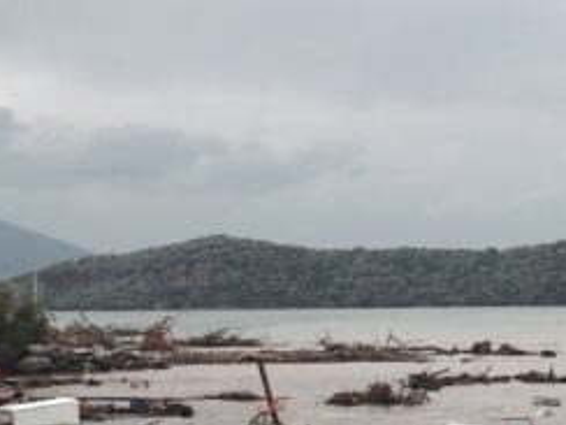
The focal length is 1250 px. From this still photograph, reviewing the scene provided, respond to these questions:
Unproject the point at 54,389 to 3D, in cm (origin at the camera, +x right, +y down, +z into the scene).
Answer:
(-834, 646, 4514)

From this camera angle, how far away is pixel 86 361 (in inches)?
2186

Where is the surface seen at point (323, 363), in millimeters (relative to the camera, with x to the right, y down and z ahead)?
(2172, 8093, 66241)

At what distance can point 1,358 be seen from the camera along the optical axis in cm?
5117

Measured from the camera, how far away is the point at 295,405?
4240 centimetres

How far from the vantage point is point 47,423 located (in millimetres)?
29551

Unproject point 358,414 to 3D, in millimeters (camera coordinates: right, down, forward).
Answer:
(2368, 6352, 38797)

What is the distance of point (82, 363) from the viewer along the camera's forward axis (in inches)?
2159

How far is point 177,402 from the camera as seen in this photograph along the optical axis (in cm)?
3849

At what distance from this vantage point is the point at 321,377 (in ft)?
184

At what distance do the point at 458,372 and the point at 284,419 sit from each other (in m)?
22.5

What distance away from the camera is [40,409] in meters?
29.2

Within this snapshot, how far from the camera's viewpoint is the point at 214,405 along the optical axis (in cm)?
4103
